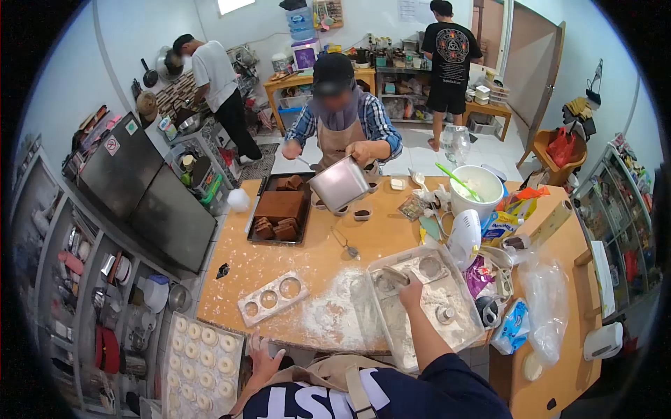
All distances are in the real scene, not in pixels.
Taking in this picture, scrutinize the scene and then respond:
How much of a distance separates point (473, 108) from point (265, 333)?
2.674 metres

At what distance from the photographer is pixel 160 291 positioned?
125.8 centimetres

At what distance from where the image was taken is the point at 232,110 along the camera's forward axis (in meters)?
1.671

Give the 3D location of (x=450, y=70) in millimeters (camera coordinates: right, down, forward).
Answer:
(896, -1195, 1279)

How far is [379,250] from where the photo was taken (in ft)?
2.458

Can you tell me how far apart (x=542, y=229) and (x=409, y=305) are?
0.587 metres

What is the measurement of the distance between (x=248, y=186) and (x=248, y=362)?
78.0 centimetres

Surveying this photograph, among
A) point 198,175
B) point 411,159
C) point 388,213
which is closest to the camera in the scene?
point 388,213

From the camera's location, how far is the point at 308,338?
59.4 centimetres

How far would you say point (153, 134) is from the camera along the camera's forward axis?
1.260m

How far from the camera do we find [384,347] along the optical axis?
0.560 metres

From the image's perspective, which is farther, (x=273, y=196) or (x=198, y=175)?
(x=198, y=175)

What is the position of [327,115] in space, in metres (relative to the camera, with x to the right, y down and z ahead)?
(-0.058, -0.449, 0.871)

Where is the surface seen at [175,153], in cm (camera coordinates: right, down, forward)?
(-144.3, -56.4, 141.2)

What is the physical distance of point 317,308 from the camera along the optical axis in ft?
2.136

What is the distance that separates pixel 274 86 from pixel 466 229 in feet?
7.149

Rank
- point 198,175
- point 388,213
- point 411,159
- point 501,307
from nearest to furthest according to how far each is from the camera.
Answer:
point 501,307 < point 388,213 < point 198,175 < point 411,159

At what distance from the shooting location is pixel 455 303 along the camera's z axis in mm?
587

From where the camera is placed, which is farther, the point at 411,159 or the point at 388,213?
the point at 411,159

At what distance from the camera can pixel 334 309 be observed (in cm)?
64.6

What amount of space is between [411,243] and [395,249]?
0.064 m

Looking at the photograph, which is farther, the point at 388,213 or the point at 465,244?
the point at 388,213

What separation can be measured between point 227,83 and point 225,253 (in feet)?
4.969
